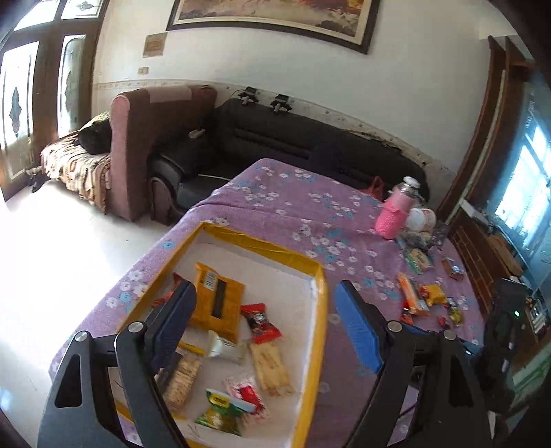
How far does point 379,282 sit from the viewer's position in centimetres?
40.2

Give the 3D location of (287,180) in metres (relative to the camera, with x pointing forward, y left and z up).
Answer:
(0.681, -0.074, 0.148)

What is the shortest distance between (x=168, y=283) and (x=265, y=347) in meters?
0.156

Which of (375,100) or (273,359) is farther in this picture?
(375,100)

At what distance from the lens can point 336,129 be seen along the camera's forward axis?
4.794ft

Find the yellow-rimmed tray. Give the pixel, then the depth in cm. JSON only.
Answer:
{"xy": [318, 286], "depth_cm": 32.4}

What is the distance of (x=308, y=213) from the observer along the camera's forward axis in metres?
0.547

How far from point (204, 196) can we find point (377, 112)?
4.933 ft

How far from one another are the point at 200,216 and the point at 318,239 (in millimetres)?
258

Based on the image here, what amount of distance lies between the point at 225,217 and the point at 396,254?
17.71 inches

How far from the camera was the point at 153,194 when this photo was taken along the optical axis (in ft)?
4.368

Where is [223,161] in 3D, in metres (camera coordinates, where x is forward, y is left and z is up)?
(1.537, 0.316, 0.490)

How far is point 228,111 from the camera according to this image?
147.4 centimetres

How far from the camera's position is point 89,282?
2.916 feet

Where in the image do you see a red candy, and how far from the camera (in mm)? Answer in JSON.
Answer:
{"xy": [260, 324], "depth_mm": 259}

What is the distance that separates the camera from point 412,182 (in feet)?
1.488

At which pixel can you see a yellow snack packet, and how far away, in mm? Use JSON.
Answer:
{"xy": [217, 303], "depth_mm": 253}

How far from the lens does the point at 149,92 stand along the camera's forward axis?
93.3cm

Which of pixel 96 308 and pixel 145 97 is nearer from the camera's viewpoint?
pixel 96 308
